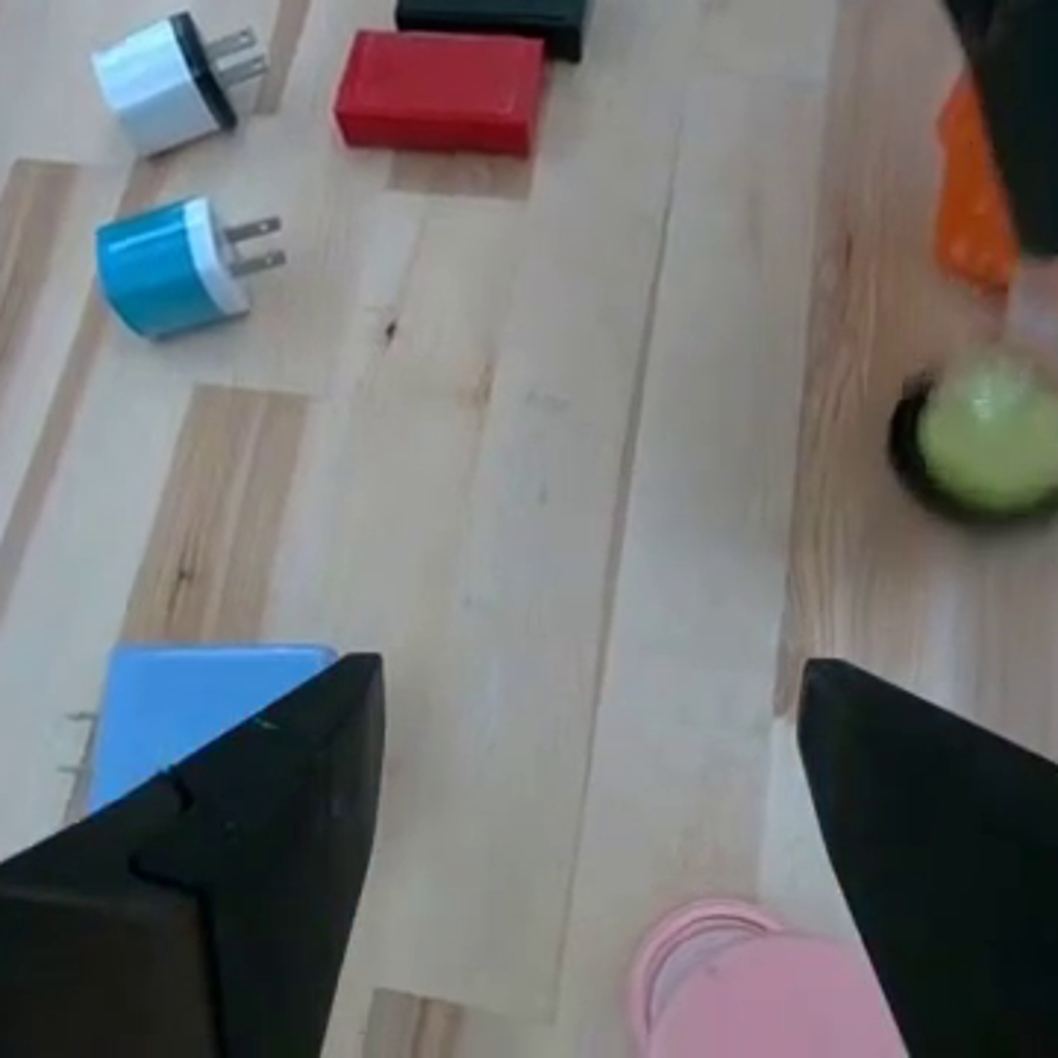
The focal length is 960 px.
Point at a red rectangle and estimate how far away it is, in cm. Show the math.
Location: (439, 89)
Opposite edges: (342, 88), (539, 97)
Apparent size = √((539 − 342)² + (97 − 88)²) = 197 px
True size ≈ 6.2 cm
Distance = focal length × true size / apparent size = 960 × 6.2 / 197 = 30.2 cm
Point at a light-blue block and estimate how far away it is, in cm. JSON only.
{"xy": [186, 692], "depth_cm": 23.1}
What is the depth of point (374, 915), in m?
0.24
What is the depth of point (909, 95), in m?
0.30
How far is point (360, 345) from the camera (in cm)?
28.8
